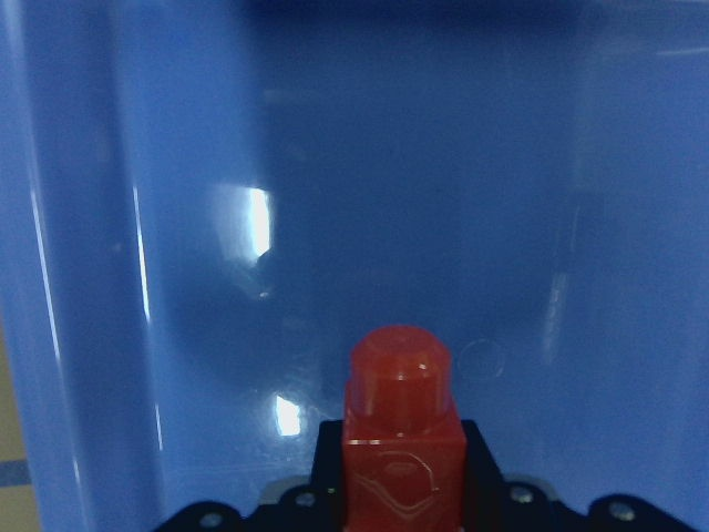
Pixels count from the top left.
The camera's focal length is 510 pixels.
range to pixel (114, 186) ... 14.8cm
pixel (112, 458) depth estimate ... 16.1cm
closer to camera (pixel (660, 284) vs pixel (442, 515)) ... pixel (442, 515)
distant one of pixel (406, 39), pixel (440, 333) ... pixel (440, 333)
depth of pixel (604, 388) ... 18.4cm
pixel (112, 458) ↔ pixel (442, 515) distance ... 10.3cm
